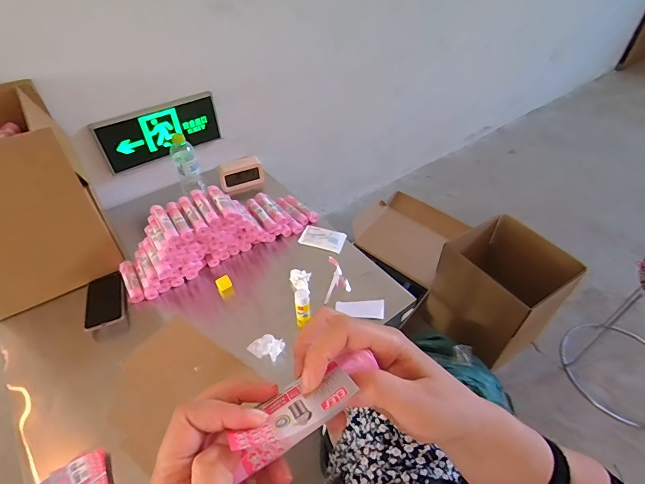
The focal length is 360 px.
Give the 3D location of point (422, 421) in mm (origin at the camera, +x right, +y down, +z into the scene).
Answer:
(62, 111, 225)

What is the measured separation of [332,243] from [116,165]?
0.668 meters

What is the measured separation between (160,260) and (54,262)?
0.233 m

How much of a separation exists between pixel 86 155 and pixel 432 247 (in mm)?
1326

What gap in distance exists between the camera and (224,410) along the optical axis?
211 millimetres

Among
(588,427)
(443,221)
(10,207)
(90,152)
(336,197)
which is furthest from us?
(336,197)

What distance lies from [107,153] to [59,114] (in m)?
0.510

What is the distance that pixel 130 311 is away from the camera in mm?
879

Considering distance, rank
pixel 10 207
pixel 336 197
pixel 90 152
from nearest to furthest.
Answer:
pixel 10 207 < pixel 90 152 < pixel 336 197

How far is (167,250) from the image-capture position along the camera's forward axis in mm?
814

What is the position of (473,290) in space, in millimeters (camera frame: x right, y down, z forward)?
(473, 151, 1140)

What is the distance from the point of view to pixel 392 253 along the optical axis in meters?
1.606

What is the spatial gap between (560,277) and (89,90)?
179.6cm

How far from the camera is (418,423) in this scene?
0.226m

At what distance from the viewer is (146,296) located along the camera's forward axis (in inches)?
34.77

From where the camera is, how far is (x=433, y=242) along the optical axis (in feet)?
5.391

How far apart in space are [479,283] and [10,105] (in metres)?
1.301

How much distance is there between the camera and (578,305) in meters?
1.574

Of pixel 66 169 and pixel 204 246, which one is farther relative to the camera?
pixel 204 246

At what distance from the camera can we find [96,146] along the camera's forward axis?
100.3 centimetres

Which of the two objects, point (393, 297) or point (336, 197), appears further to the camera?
point (336, 197)

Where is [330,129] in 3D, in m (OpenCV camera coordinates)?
(0.041, -0.605, 1.958)
